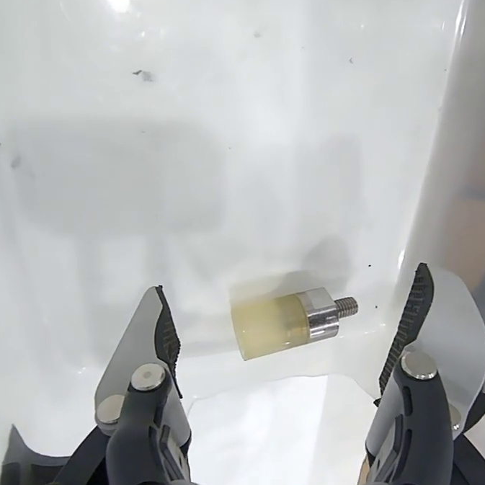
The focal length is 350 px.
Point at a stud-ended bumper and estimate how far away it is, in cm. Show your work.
Position in the image: (282, 328)
Edges: (234, 332), (357, 304)
Apparent span = sqrt((357 - 234)^2 + (332 - 304)^2) = 126 px
Actual span ≈ 6.1 cm
Distance = focal length * actual span / apparent span = 350 * 6.1 / 126 = 16.9 cm
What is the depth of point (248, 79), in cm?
12.4
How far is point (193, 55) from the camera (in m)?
0.116
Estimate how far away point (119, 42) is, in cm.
10.8
